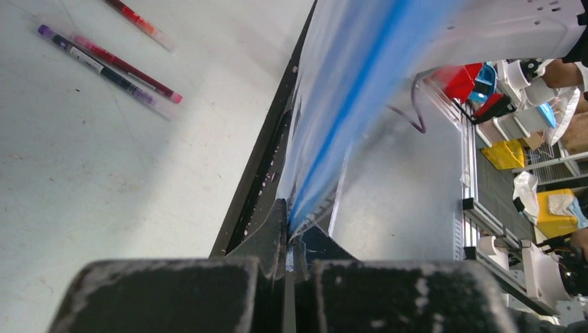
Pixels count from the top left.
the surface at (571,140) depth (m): 2.983
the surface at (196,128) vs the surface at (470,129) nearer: surface at (196,128)
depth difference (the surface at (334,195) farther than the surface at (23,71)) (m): 0.188
